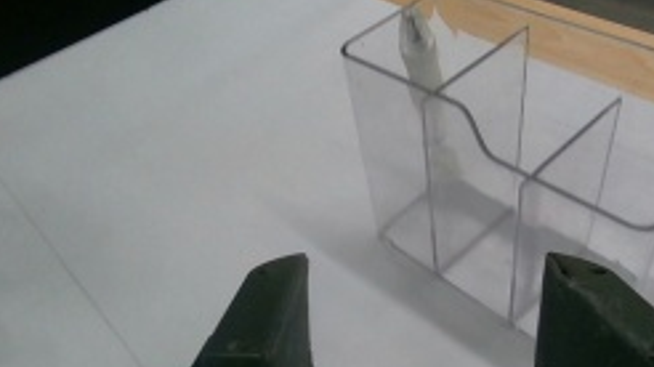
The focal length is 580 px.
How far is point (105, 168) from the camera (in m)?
0.353
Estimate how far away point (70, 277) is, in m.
0.297
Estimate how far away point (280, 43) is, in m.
0.424
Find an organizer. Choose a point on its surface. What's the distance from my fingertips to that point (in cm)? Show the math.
Where the fingertips would meet: at (419, 301), depth ≈ 11.2 cm
Organizer: at (583, 134), depth ≈ 19.7 cm
Ahead = object depth - fingertip depth = 19.7 - 11.2 = 8.5 cm
Right of the fingertips ≈ 6.3 cm
Down from the fingertips ≈ -5.2 cm
Straight-line distance = √(ahead² + right² + down²) = √(8.5² + 6.3² + (-5.2)²) = 11.8 cm
